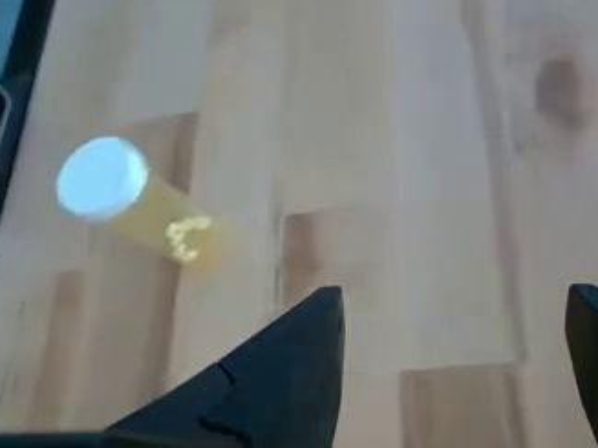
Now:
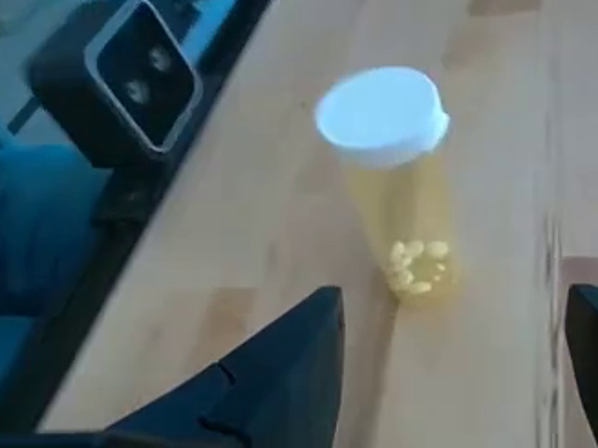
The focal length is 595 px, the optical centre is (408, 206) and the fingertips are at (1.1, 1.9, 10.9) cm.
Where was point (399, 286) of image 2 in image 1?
[176, 255]
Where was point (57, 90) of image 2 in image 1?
out of view
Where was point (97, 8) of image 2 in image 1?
out of view
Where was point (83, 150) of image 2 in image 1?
out of view
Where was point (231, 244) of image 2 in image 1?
[62, 234]
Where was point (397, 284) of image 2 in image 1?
[175, 254]
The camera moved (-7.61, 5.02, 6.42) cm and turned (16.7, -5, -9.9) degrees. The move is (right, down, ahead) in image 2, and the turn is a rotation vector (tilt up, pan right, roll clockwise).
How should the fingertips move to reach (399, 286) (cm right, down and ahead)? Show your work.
Same point in image 1: (176, 255)
Lens distortion: small
With the camera's turn undone = (176, 255) rotated by (-16.7, 5, 9.9) degrees = (202, 395)
Shift in x = 202 - 399 = -197 px
Pixels from centre = 202 - 408 = -206 px
Depth = (focal length * move right - pixels from centre * move ahead) / shift = (595 * (-7.61) - (-206) * 6.42) / (-197) = (-4527.95 - (-1322.52)) / (-197) = -3205.43 / (-197) = 16.3 cm
Right of the camera = (x - centre x) * depth / focal length = (399 - 408) * 16.3 / 595 = -0.2 cm
Down from the camera = (y - centre y) * depth / focal length = (286 - 206) * 16.3 / 595 = 2.2 cm
From the fingertips = (right, down, depth) - fingertips = (-0.2, 2.2, 16.3) - (1.1, 1.9, 10.9) = (-1.3, 0.3, 5.4) cm
If I closed now, would that point be between the fingertips? no
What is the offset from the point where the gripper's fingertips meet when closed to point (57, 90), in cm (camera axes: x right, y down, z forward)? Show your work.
Same point in image 1: out of view, so can't triangulate
Estimated depth ≈ 18.5 cm
Right of the camera = (x - centre x) * depth / focal length = (57 - 408) * 18.5 / 595 = -10.9 cm
Down from the camera = (y - centre y) * depth / focal length = (90 - 206) * 18.5 / 595 = -3.6 cm
From the fingertips = (right, down, depth) - fingertips = (-10.9, -3.6, 18.5) - (1.1, 1.9, 10.9) = (-12.0, -5.5, 7.6) cm
If I closed now, would that point be between the fingertips? no
